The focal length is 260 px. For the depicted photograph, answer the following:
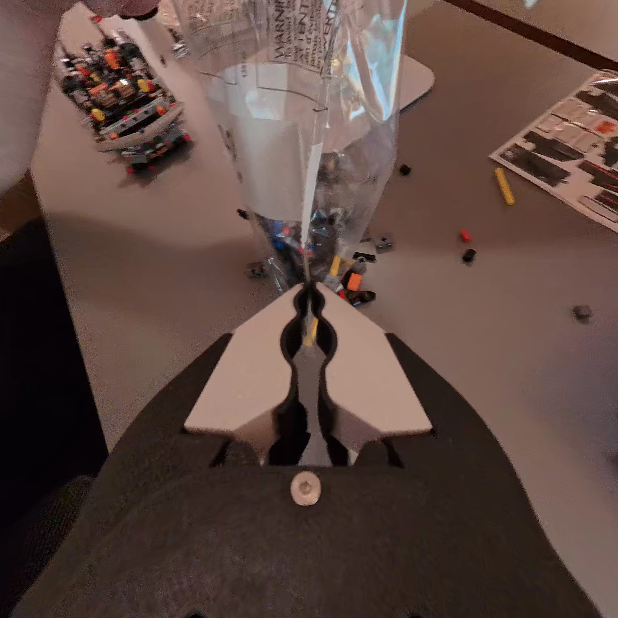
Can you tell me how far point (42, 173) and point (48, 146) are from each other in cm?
5.3

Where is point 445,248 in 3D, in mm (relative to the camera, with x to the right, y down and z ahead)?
(118, -53, 224)

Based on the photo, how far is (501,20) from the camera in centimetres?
31.0

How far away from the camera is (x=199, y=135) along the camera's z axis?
328 millimetres

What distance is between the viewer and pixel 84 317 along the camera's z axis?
262mm

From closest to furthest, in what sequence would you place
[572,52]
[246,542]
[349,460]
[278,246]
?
1. [246,542]
2. [278,246]
3. [349,460]
4. [572,52]

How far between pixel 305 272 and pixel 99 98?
38.8 cm

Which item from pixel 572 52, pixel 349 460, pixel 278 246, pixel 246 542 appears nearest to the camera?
pixel 246 542

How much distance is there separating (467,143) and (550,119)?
0.256 ft

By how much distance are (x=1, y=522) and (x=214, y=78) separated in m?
0.349

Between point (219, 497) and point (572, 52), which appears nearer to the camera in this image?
point (219, 497)

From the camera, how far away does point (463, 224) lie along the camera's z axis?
22.9 centimetres

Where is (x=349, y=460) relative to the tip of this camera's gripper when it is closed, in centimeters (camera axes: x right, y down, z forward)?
(2.8, 12.1, 2.9)

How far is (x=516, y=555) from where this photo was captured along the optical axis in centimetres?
4.2

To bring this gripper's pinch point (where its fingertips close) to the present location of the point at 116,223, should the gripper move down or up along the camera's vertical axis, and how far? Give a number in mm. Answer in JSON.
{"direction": "up", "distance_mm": 84}

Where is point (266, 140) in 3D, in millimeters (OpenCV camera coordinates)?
(-17, -67, 104)

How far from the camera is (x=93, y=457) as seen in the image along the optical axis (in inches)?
9.25

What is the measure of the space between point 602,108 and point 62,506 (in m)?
0.578

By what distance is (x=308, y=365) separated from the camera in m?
0.210

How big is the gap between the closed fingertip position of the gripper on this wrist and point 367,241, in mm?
113

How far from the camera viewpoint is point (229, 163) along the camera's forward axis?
0.302m

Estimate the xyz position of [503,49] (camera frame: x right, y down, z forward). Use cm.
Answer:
(21.9, -29.2, 29.2)

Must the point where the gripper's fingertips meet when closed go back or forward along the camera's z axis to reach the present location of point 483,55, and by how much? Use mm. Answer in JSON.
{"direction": "forward", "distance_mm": 141}

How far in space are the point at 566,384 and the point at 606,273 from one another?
3.71 inches

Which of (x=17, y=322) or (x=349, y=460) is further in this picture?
(x=17, y=322)

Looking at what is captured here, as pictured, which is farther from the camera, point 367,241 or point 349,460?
point 367,241

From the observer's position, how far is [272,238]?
134 millimetres
